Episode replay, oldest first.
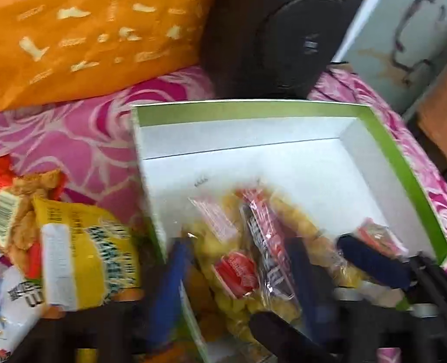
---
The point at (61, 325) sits 7 cm from the camera.
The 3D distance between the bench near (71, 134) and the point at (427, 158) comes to 59 cm.
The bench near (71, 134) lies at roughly 22 cm from the camera.
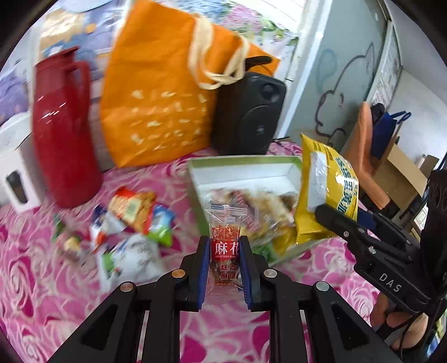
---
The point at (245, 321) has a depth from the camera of 19 cm.
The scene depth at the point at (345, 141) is 103 cm.
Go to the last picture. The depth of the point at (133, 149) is 28 cm.
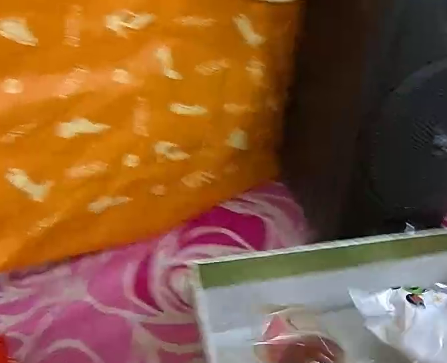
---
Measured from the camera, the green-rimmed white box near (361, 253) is 22 cm away.
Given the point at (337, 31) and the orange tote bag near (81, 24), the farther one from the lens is the point at (337, 31).
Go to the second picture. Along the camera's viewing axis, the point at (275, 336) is 4 cm out.
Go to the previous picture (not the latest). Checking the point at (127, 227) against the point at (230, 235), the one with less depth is the point at (230, 235).
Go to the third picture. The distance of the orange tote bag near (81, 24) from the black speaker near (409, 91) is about 18 cm.
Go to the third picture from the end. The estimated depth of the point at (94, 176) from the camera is 21 cm.
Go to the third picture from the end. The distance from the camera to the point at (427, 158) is 43 cm.
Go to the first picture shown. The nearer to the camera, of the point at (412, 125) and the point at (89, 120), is the point at (89, 120).
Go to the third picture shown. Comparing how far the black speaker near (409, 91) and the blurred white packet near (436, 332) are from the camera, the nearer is the blurred white packet.
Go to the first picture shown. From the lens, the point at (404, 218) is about 27 cm away.
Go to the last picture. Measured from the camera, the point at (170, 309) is 25 cm away.
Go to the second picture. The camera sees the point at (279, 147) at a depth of 56 cm.
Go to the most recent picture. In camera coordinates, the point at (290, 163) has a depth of 34 cm.
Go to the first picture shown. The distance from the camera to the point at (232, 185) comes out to 25 cm.
